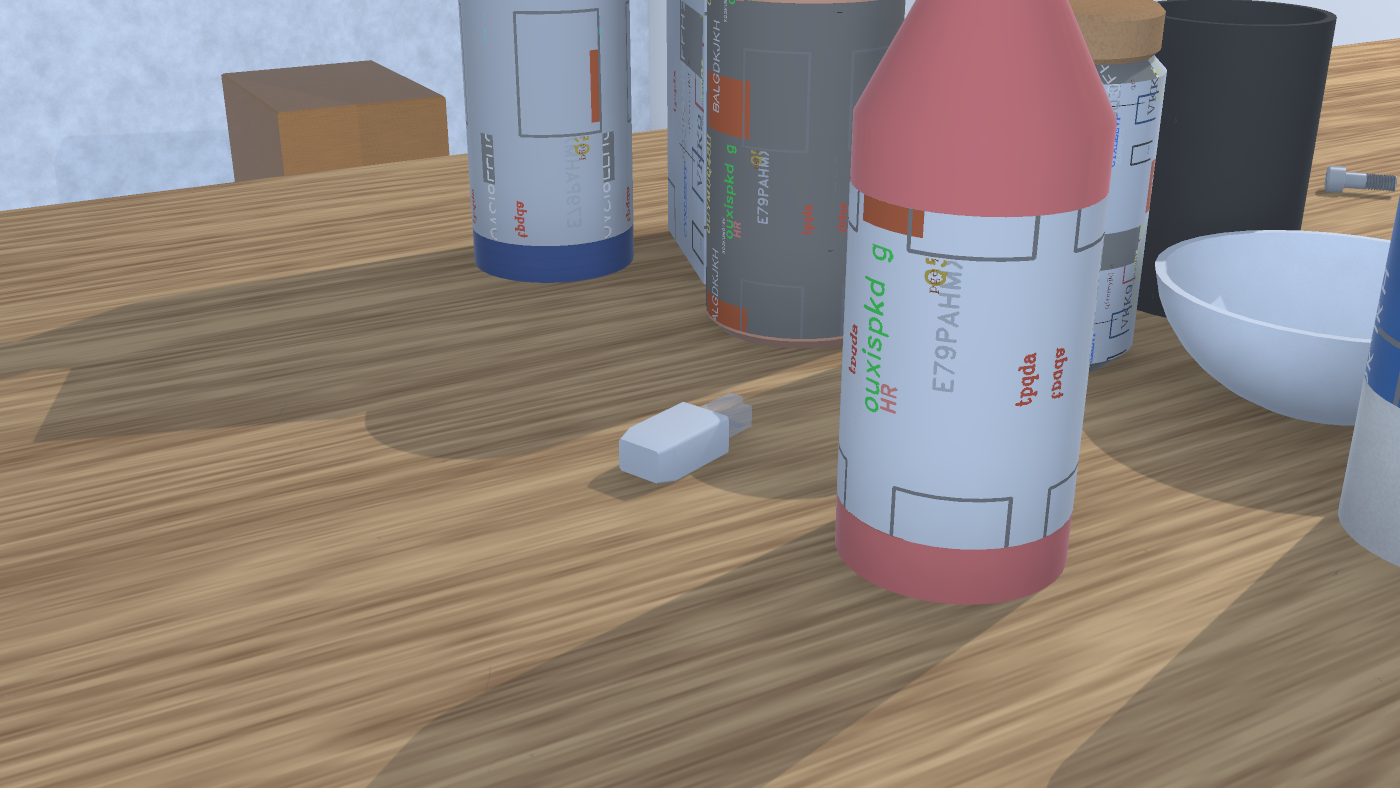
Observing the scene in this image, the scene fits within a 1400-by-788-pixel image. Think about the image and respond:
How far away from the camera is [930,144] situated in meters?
0.305

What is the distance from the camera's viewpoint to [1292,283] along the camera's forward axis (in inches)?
19.52

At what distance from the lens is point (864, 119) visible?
31.9 centimetres

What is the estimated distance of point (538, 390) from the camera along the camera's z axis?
0.464 meters

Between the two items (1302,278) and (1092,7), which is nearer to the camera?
(1092,7)

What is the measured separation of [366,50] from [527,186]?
3685mm

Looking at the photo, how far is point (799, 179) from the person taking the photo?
471 mm

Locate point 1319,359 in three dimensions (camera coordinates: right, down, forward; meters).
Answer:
(0.175, -0.010, 0.406)

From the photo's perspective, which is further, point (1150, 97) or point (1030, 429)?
point (1150, 97)

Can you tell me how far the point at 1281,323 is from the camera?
0.492 meters

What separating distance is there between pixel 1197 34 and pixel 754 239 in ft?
0.546

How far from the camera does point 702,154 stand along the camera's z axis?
1.782 feet

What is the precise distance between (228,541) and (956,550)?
185 millimetres

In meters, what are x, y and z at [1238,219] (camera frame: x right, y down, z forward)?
(0.190, -0.061, 0.507)

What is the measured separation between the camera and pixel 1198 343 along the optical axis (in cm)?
43.7

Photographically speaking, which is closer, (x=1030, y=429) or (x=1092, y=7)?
(x=1030, y=429)

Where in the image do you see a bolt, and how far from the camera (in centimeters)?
(1356, 180), 68.2 centimeters

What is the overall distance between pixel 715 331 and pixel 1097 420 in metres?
0.140
